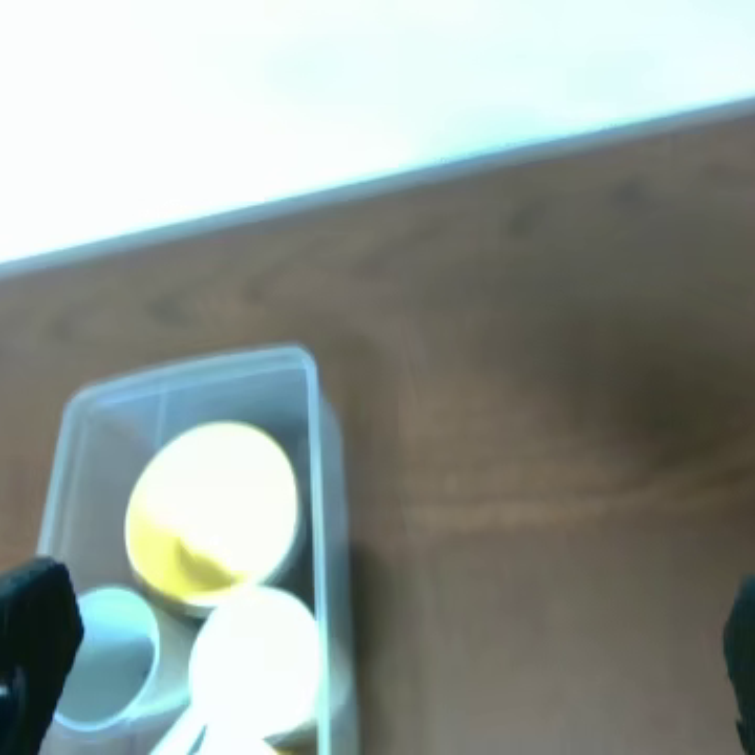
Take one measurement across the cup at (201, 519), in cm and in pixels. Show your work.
Real span ≈ 12.1 cm
Opposite edges: (129, 556), (294, 474)
Span in pixels = √((294 - 129)² + (556 - 474)²) = 184 px
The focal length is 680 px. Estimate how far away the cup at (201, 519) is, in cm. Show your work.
Distance from the camera = focal length · real span / span in pixels = 680 · 12.1 / 184 = 44.7 cm
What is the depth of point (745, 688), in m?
0.090
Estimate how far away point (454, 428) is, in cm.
52.6
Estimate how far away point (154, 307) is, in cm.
68.6
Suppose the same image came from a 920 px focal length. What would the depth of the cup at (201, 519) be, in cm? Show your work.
Distance from the camera = focal length · real span / span in pixels = 920 · 12.1 / 184 = 60.5 cm
